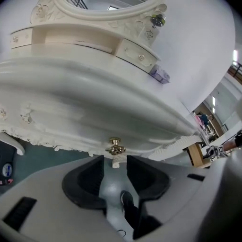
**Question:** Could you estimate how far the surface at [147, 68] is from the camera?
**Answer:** 27.2 centimeters

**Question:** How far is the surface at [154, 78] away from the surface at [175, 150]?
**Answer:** 72.3 centimeters

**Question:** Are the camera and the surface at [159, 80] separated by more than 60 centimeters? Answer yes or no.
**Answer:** no

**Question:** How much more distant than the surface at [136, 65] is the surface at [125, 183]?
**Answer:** 33.1 centimeters

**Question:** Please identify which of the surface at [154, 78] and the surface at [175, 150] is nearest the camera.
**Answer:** the surface at [154, 78]

